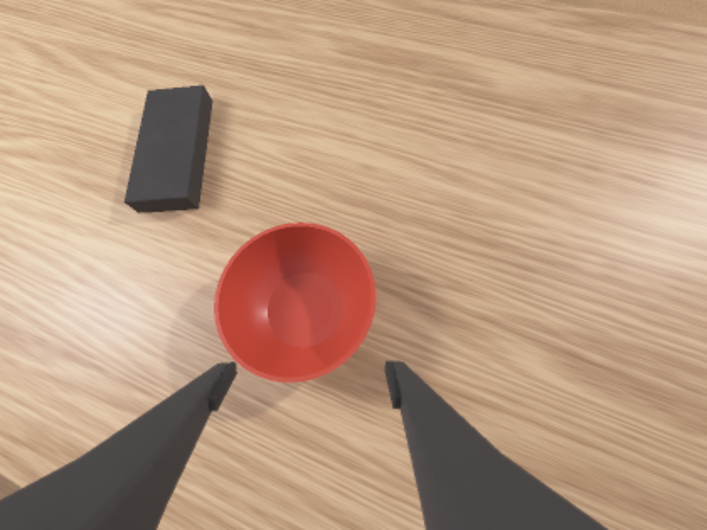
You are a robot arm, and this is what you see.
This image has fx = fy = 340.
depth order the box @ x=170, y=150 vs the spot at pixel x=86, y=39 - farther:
The spot at pixel x=86, y=39.
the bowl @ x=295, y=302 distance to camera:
26.8 cm.
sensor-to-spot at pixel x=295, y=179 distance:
31.2 cm.
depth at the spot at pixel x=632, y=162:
29.6 cm.
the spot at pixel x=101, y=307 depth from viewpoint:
28.1 cm.
